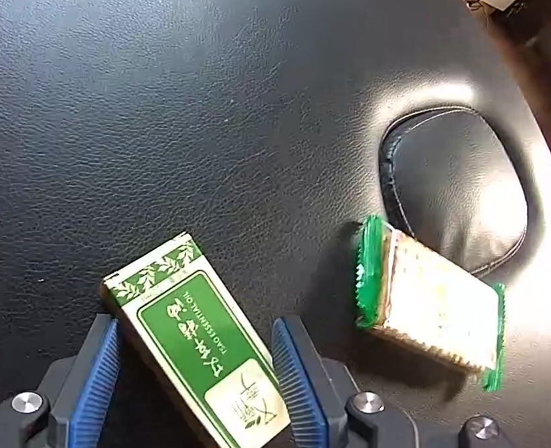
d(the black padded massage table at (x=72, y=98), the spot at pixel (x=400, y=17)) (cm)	24.8
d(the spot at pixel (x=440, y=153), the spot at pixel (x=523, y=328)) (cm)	13.2
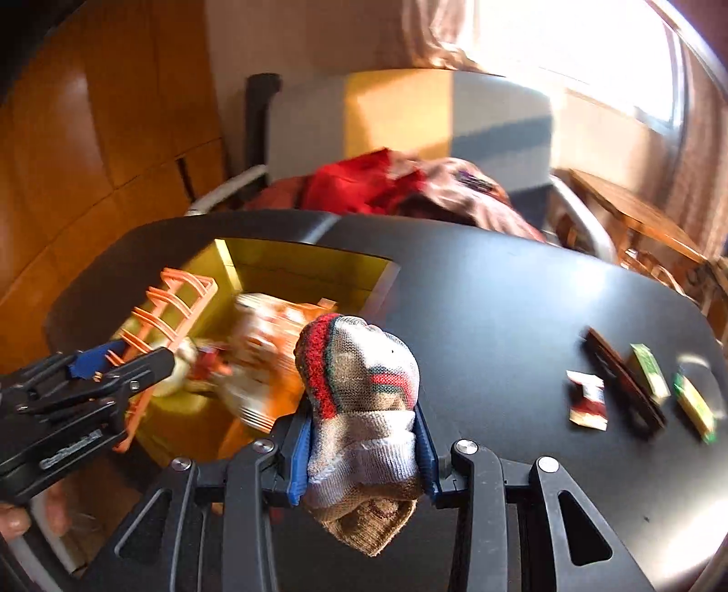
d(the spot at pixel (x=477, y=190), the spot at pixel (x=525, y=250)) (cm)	32.7
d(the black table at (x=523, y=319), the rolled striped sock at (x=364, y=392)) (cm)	27.8
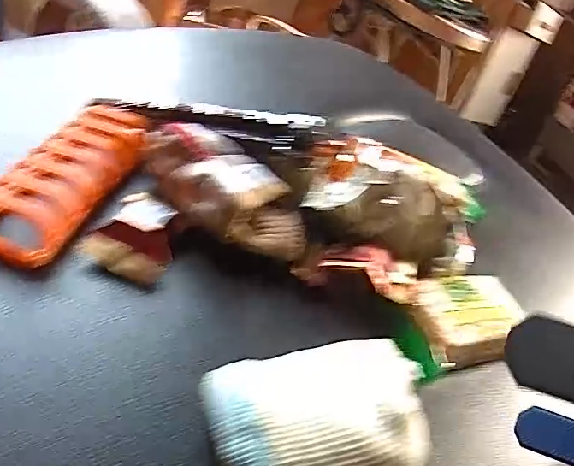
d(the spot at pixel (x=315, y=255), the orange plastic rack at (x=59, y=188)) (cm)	13.3
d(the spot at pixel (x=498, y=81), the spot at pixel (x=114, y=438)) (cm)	217.7
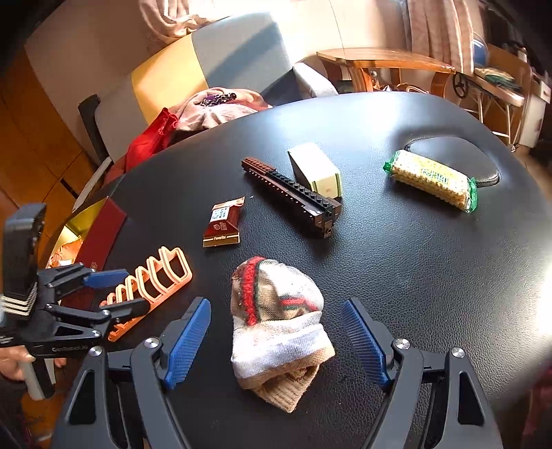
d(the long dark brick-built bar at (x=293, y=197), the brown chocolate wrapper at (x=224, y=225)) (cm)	7.1
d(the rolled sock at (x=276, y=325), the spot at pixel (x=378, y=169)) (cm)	19.9
